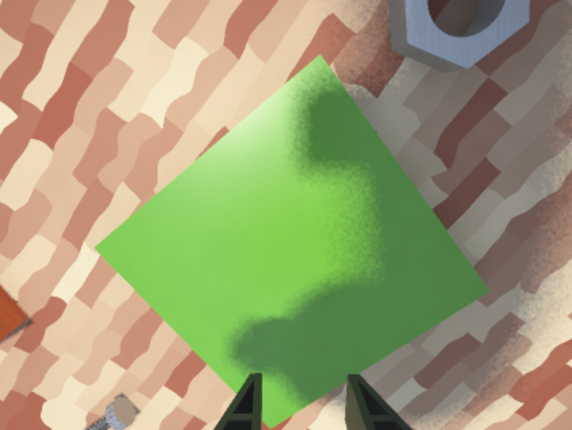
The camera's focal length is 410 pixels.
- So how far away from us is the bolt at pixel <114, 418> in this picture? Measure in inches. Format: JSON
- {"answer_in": 6.1}
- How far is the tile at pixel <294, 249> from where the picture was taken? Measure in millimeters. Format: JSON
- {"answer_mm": 139}
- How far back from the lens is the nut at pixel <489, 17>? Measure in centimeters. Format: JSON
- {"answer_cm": 11.9}
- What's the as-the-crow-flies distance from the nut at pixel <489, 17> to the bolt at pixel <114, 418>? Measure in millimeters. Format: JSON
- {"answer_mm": 187}
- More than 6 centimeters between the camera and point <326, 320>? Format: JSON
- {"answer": true}
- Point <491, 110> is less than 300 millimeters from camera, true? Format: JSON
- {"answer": true}
